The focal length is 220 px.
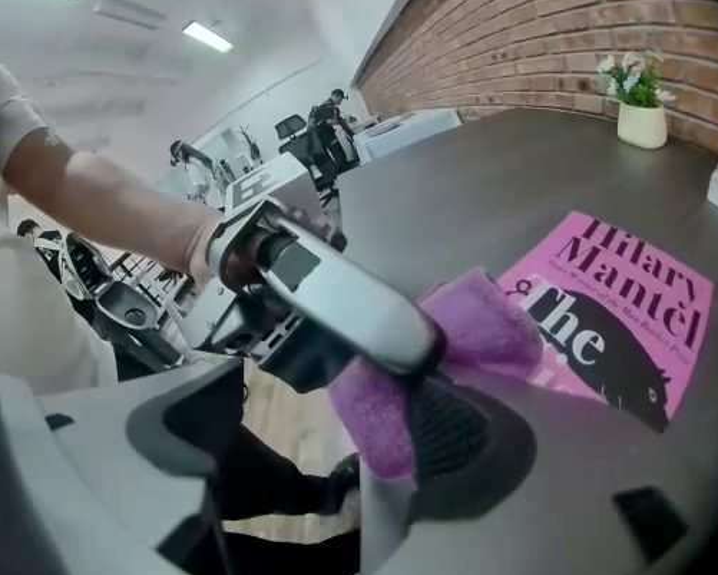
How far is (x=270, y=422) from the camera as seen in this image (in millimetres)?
924

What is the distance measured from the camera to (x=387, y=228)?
35.0cm

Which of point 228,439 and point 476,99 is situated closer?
point 228,439

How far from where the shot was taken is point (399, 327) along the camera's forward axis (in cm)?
8.5

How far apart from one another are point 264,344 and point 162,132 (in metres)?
5.210

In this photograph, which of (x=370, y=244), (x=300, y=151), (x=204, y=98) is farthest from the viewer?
(x=204, y=98)

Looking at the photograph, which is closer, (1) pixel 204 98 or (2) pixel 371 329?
(2) pixel 371 329

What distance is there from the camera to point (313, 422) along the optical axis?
2.863ft

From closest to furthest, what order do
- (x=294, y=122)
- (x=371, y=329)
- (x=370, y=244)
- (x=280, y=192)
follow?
(x=371, y=329), (x=280, y=192), (x=370, y=244), (x=294, y=122)

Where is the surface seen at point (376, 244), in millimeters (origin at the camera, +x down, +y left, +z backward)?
(-65, -27, -329)

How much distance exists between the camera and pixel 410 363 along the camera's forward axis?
0.080 meters

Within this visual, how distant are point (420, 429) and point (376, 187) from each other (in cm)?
52.9

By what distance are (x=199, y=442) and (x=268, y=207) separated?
0.388 feet

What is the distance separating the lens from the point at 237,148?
3.205 meters

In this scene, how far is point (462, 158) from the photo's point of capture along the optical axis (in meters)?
0.447

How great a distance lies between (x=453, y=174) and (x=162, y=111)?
529.0cm

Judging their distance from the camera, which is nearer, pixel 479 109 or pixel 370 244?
pixel 370 244

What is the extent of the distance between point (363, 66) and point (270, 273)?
3094mm

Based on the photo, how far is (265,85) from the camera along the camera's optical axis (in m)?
2.564

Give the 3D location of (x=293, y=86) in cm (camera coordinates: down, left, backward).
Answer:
(-349.5, 101.6, -268.8)

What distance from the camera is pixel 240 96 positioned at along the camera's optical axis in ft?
8.492

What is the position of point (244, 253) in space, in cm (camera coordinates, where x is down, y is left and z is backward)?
(-2.0, 6.8, -11.5)

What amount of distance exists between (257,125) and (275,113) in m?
0.423
